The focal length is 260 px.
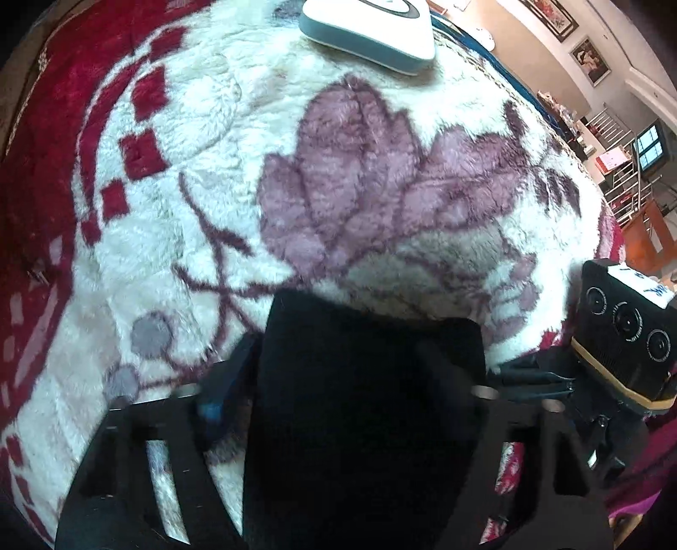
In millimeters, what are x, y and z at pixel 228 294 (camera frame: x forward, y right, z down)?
(159, -69, 11)

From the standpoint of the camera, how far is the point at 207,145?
4.92 inches

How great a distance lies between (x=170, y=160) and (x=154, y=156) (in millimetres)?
14

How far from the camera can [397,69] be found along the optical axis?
0.11 metres

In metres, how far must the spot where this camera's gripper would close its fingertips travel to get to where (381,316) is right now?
0.05

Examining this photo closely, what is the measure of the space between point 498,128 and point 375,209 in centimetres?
10.6

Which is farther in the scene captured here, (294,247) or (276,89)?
(294,247)

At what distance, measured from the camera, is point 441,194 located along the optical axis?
0.459 ft

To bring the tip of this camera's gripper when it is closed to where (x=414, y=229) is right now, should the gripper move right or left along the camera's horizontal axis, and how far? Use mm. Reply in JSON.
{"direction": "right", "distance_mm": 47}

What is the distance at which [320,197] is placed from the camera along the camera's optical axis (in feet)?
0.47

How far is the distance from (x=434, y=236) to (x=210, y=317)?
0.497ft

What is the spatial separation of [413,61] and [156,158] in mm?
167

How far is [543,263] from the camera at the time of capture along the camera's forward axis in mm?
161

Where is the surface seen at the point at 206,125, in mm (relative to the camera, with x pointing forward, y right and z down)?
(119, -75, -88)

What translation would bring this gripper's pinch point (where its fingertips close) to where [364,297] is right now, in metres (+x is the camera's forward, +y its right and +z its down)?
(0.038, 0.019, -0.022)

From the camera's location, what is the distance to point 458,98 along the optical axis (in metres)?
0.12

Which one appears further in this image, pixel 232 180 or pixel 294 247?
pixel 294 247

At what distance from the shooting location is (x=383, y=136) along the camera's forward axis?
128mm

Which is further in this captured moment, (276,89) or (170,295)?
(170,295)

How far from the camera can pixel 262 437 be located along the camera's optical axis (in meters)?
0.09

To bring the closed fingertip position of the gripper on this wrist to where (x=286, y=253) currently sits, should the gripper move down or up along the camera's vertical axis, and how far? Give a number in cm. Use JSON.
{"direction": "up", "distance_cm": 5.0}

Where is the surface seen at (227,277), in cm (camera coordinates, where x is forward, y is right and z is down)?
(15.7, -6.9, 0.0)

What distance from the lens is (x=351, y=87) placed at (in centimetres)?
11.8

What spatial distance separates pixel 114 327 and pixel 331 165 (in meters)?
0.18

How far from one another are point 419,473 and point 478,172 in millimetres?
168
